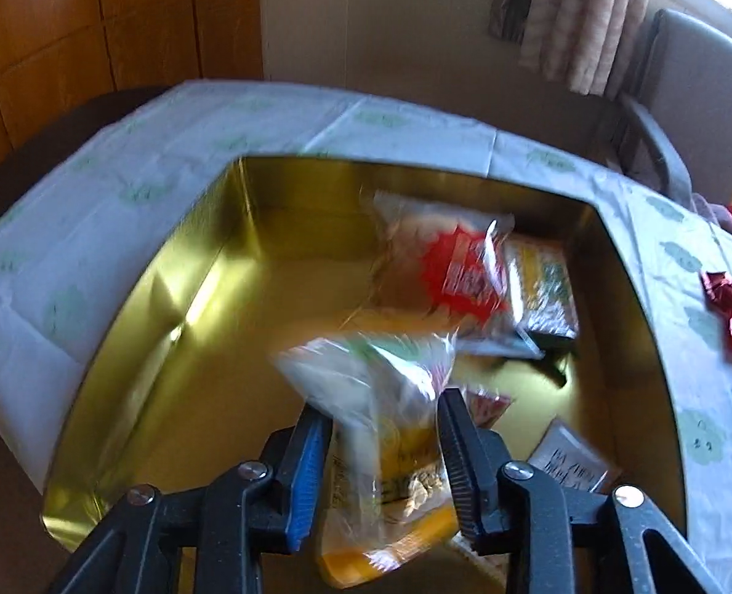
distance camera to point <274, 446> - 9.0cm
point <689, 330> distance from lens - 23.6cm
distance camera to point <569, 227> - 25.1cm
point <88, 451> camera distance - 13.9cm
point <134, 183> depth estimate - 33.3cm
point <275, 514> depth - 6.9cm
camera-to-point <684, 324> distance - 23.8cm
